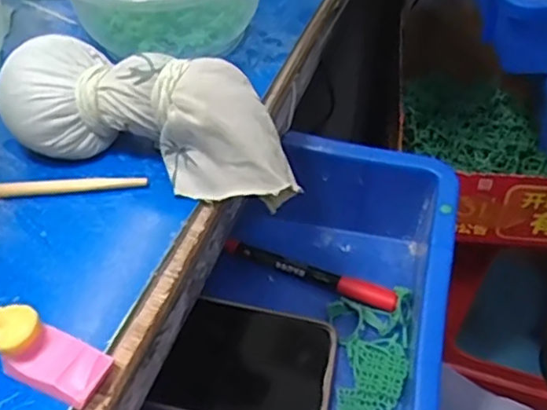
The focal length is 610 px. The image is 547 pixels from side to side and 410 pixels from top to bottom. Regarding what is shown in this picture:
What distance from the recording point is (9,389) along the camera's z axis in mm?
222

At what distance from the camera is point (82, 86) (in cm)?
28.3

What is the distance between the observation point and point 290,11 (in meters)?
0.40

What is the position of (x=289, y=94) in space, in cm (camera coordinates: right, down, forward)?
(1.0, -6.9, 38.2)

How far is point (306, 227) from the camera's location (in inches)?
17.57

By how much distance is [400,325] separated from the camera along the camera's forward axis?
393 mm

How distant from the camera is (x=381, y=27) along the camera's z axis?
874mm

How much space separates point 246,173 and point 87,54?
0.10m

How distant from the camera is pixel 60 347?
0.23 meters

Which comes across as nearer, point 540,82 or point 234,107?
point 234,107

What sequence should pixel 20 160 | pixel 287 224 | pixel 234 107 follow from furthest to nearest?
1. pixel 287 224
2. pixel 20 160
3. pixel 234 107

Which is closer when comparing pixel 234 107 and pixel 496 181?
pixel 234 107

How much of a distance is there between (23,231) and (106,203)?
1.51 inches

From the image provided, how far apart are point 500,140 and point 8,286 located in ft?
1.86

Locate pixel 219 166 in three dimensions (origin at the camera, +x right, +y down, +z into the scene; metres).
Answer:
(-0.025, -0.018, 0.282)

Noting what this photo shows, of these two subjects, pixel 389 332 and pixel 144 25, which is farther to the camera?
pixel 389 332

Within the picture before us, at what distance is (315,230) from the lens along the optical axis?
1.463 feet

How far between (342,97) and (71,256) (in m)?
0.84

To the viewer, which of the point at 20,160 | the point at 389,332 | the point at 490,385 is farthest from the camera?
the point at 490,385

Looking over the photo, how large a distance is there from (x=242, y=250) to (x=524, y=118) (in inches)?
17.11

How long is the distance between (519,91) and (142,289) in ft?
1.91

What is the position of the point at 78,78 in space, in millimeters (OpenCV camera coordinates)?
(-91, -60, 285)

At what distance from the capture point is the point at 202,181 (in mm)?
284
